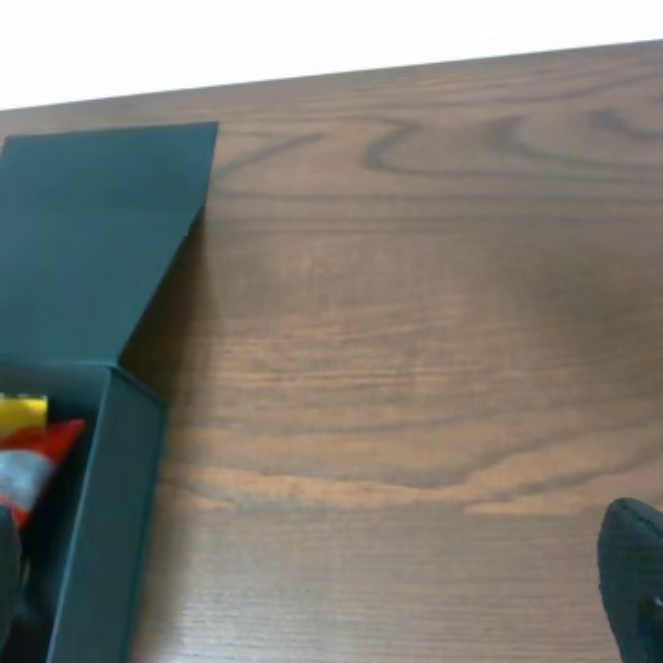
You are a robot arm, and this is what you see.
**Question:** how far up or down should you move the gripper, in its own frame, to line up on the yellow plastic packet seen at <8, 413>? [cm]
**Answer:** down: 14.8 centimetres

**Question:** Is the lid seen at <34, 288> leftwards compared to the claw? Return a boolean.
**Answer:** true

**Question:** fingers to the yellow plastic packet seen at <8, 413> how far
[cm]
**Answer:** 36.5 centimetres

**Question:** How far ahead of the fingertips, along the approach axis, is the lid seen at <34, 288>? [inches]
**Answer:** 11.7 inches

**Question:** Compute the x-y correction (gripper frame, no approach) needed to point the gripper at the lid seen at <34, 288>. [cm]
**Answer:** left: 17.9 centimetres and down: 6.9 centimetres

